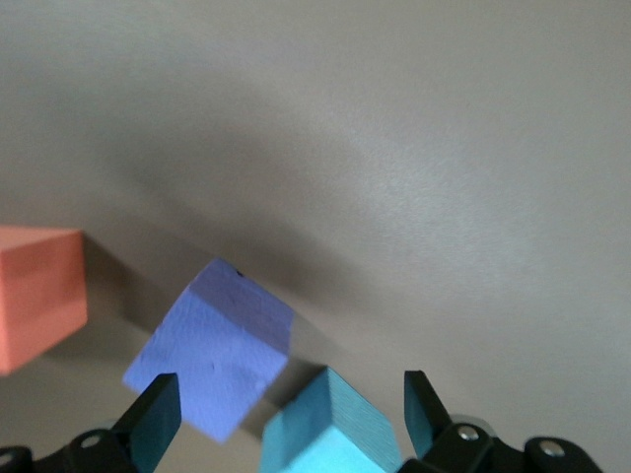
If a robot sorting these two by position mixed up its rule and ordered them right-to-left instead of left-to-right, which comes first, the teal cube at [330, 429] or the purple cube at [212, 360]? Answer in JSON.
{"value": "the teal cube"}

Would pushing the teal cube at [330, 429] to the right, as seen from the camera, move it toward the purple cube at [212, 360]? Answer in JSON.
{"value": "no"}

